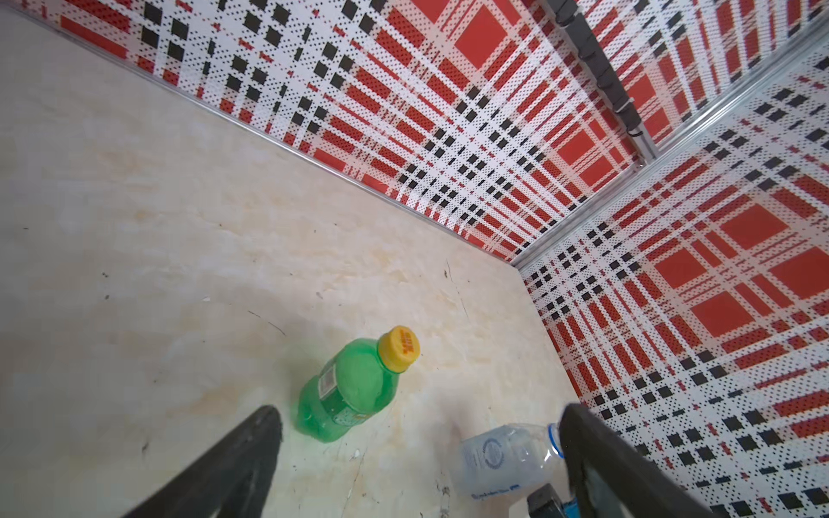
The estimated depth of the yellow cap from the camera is 22 cm.
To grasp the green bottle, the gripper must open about 6 cm.
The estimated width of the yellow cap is 3 cm.
